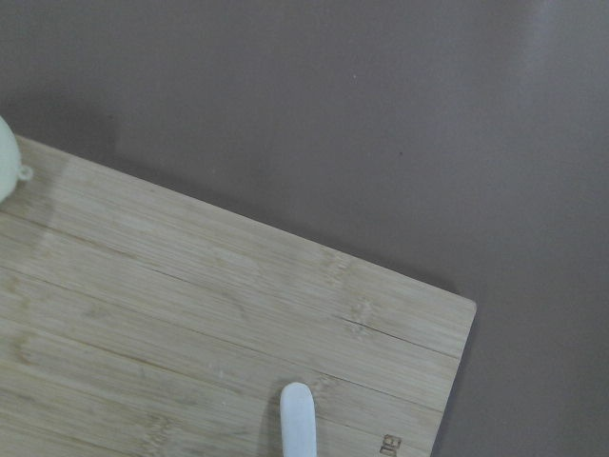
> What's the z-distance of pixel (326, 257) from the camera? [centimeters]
roughly 24.4 centimeters
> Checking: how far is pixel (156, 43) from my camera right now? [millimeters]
roughly 243 millimeters
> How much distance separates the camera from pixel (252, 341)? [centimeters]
roughly 23.6 centimeters
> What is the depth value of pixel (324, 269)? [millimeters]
roughly 243 millimeters
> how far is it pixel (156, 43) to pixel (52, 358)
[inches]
roughly 6.8 inches
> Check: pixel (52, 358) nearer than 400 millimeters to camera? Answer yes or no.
yes
